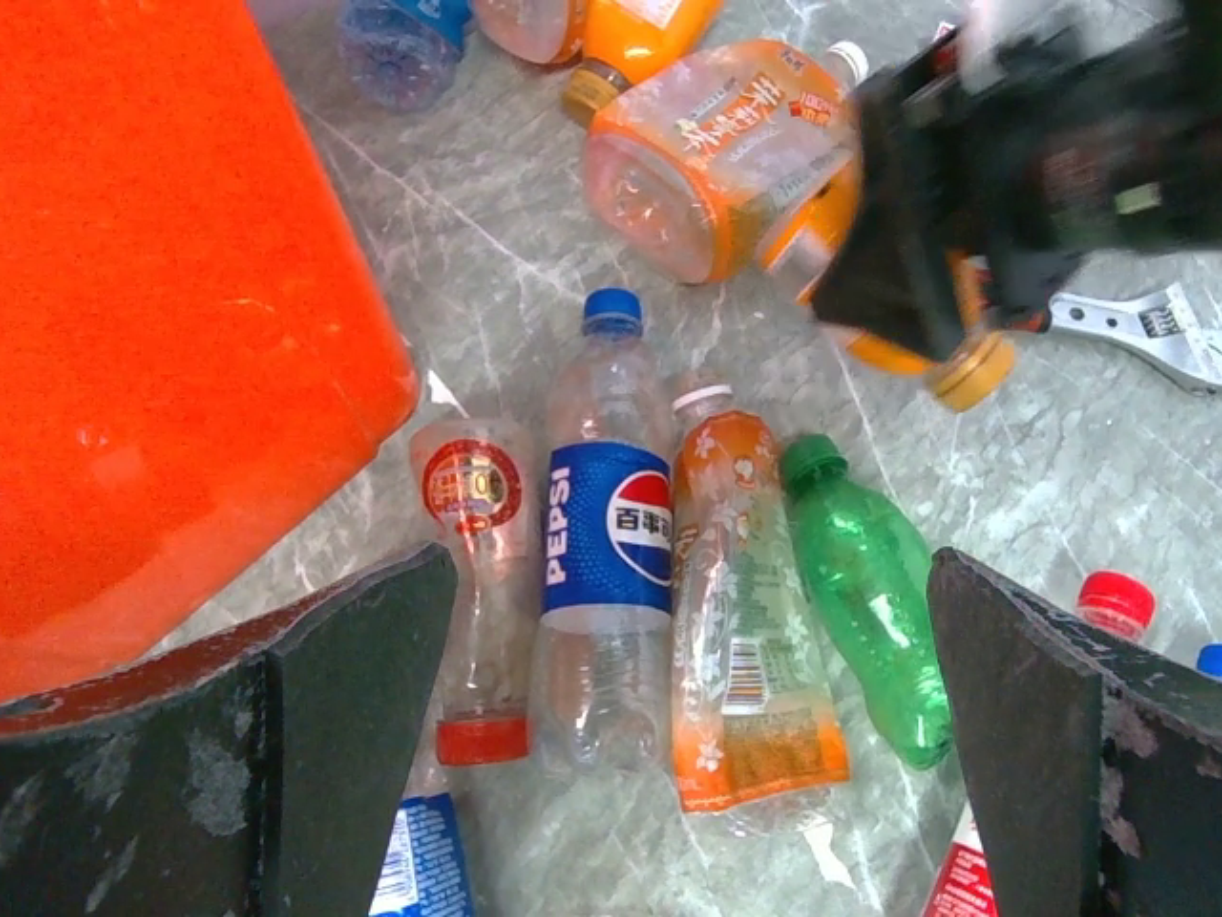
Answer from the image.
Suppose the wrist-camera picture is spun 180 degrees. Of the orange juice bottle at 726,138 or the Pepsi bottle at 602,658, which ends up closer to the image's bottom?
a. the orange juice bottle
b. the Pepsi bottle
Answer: a. the orange juice bottle
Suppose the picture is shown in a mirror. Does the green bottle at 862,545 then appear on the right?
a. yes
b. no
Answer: b. no
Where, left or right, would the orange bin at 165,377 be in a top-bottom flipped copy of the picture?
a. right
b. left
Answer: b. left
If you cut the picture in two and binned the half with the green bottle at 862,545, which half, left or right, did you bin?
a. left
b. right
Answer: b. right
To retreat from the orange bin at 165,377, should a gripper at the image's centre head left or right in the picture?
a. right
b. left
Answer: a. right
